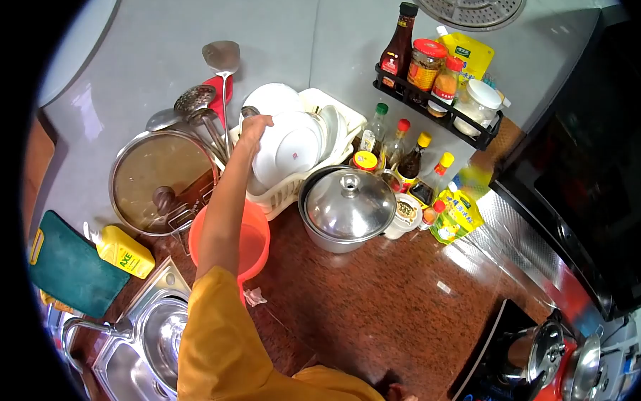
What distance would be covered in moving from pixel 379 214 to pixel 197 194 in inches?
19.37

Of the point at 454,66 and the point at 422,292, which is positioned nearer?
the point at 454,66

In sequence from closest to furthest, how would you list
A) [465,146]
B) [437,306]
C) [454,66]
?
[454,66] < [465,146] < [437,306]

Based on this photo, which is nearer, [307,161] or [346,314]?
[346,314]

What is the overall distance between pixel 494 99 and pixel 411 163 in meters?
0.30

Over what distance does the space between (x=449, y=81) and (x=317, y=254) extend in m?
0.52

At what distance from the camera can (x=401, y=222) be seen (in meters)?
0.52

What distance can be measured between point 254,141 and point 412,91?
0.33m

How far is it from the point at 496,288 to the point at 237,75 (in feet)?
3.44

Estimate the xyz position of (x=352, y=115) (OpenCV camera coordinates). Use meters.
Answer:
(0.101, -0.282, 0.680)

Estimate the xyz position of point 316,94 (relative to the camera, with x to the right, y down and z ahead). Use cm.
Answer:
(-2.4, -37.9, 72.1)

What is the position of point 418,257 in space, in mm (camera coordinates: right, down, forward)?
(288, 171, 591)

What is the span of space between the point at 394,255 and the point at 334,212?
0.24 m

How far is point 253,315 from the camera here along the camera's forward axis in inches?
19.06

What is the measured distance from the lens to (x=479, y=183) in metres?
0.53

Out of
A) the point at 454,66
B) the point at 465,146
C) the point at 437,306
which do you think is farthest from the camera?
the point at 437,306

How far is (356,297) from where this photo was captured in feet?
1.72

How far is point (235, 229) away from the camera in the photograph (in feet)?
1.04

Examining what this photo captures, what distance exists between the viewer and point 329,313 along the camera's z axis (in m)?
0.50

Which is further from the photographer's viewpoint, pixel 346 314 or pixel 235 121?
pixel 235 121

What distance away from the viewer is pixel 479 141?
322 millimetres

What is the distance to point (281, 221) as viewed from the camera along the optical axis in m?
0.63

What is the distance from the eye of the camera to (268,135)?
48.4 centimetres
